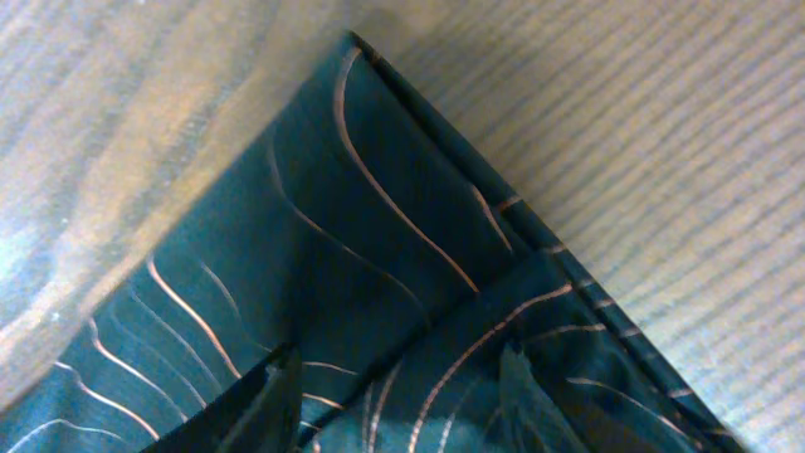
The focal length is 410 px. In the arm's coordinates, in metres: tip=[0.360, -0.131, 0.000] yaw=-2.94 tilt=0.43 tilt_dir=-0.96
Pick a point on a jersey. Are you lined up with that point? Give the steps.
Jersey: at (377, 277)
Where the gripper would land: (404, 361)
Gap right in the picture ≈ -0.007 m
Gap up in the picture ≈ 0.022 m
Picture right, in the arm's axes = (cos(yaw), sin(yaw)) = (cos(-2.94), sin(-2.94)) = (-0.980, -0.200)
Picture up, in the arm's axes = (-sin(yaw), cos(yaw)) = (0.200, -0.980)
Move = gap right × picture right + gap up × picture up = -0.007 × (-0.980, -0.200) + 0.022 × (0.200, -0.980) = (0.011, -0.020) m
New position = tip + move = (0.360, -0.131) + (0.011, -0.020) = (0.371, -0.151) m
Length of the move = √(0.011² + (-0.020)²) = 0.023 m
Lined up (within 0.02 m)? 0.023 ≥ 0.02, so no
